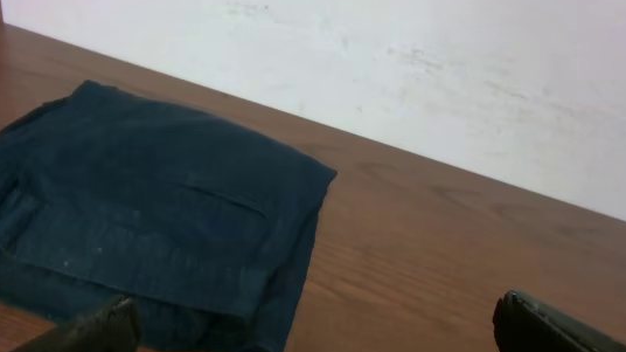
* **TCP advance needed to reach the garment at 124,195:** 18 centimetres
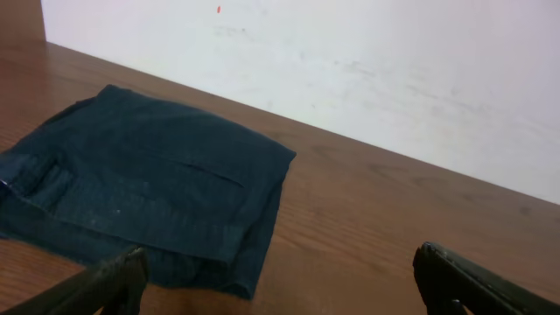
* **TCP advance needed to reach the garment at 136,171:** 17 centimetres
